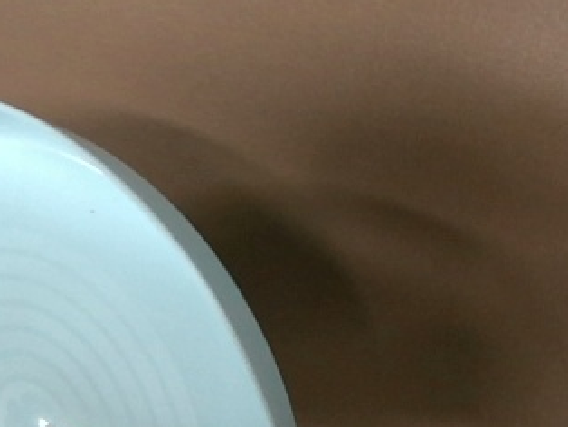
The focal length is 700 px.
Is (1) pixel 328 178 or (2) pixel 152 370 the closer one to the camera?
(2) pixel 152 370

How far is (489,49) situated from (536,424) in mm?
111

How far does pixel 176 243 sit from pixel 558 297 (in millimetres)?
115

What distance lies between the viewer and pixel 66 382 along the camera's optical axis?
0.629ft

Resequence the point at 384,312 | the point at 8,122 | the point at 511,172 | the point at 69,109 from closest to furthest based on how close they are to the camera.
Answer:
the point at 8,122
the point at 511,172
the point at 384,312
the point at 69,109

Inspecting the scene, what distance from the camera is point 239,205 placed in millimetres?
231

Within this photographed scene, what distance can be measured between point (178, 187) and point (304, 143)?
4.8cm

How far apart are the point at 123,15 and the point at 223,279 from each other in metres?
0.127

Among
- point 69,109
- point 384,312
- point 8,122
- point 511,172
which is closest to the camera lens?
point 8,122

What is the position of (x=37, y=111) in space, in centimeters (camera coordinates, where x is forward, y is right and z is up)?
(25.8, -8.7, 3.6)

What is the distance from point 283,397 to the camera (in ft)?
0.480

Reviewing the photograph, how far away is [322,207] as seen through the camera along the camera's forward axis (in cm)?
22.0

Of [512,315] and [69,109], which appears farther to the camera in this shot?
[69,109]

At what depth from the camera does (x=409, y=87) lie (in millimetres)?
204

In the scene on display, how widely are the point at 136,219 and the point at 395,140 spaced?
0.082 m

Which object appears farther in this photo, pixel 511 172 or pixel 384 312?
pixel 384 312

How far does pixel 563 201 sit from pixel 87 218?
12.7 centimetres

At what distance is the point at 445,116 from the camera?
7.90 inches

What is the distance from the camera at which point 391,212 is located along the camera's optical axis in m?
0.211

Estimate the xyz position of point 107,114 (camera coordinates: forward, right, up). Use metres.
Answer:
(0.246, -0.060, 0.033)

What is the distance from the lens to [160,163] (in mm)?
241

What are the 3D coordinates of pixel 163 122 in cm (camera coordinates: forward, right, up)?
(23.8, -3.9, 3.0)

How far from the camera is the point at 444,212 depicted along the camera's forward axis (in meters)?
0.205
